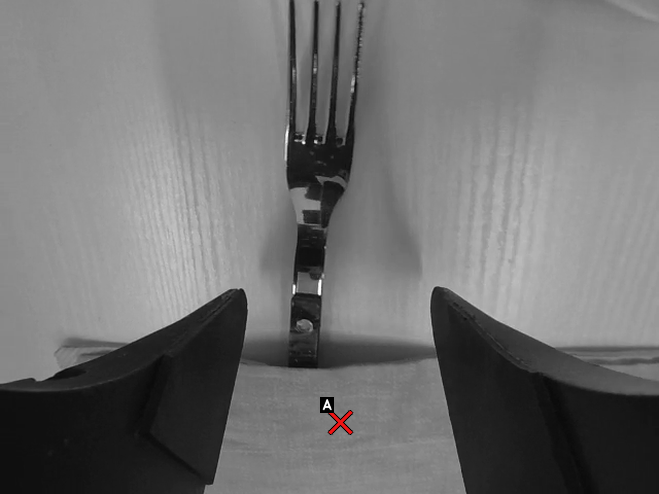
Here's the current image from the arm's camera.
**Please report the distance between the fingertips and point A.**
Around 71mm to point A.

